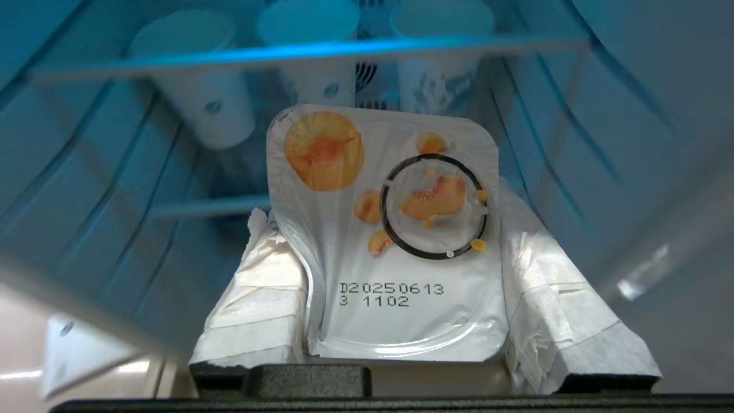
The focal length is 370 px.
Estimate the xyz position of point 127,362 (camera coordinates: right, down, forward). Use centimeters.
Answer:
(-27.7, 17.7, 42.8)

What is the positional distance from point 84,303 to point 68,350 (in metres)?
0.271

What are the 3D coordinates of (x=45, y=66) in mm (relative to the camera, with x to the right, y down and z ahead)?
(-184, -81, 212)

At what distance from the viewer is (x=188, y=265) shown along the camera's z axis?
355 mm

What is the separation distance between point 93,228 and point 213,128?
0.412 ft

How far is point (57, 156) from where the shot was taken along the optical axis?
223 mm

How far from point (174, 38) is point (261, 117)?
9.7 cm

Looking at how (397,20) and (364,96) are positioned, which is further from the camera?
(364,96)

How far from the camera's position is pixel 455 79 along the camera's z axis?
0.922 ft

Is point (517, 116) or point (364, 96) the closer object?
point (517, 116)

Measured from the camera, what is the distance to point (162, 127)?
315 millimetres

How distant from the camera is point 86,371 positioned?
42.2 cm

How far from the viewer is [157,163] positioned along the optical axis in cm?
31.1

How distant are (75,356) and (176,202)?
264 millimetres

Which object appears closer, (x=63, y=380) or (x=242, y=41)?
(x=242, y=41)

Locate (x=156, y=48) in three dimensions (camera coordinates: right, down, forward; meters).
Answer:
(-0.155, -0.117, 0.272)

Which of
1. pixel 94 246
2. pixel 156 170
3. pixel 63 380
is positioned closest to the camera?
pixel 94 246

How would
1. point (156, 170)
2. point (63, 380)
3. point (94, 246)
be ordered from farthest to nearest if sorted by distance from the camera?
point (63, 380) > point (156, 170) > point (94, 246)

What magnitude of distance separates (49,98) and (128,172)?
0.238 feet

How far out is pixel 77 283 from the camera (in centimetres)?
24.1

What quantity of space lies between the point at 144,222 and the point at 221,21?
0.168 m

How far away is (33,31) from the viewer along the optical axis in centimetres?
21.0

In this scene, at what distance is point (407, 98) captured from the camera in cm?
30.6
